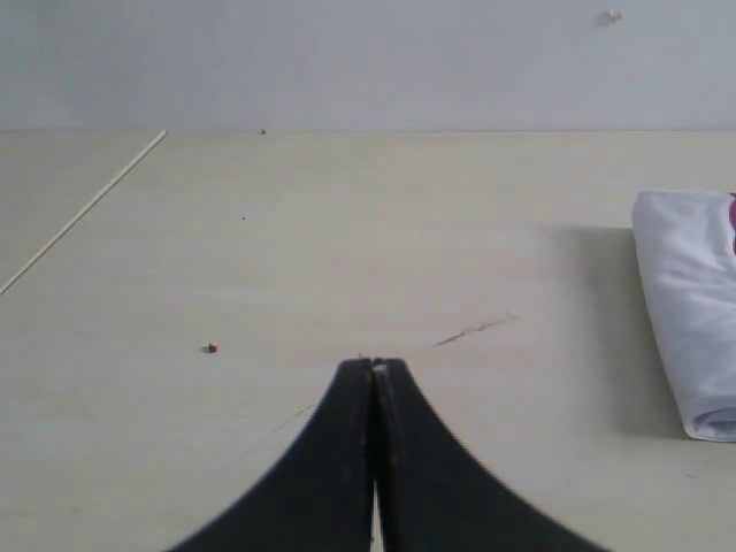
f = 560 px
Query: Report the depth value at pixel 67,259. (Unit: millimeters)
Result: Around 495mm
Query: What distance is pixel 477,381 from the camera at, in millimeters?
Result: Around 353mm
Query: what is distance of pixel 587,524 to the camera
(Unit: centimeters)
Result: Around 27.4cm
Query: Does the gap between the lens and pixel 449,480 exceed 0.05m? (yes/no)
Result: Yes
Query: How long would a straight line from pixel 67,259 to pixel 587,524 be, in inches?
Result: Around 17.5in
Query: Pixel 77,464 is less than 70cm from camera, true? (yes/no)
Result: Yes
